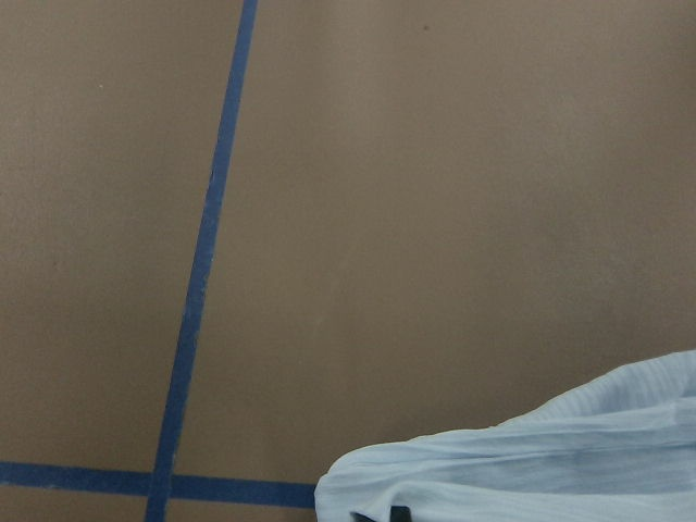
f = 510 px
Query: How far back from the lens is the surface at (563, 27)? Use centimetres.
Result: 33.5 centimetres
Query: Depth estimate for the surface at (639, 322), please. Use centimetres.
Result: 25.8 centimetres
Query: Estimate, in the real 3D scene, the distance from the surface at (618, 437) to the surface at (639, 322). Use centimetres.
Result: 6.4 centimetres
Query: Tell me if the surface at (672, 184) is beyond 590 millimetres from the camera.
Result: No
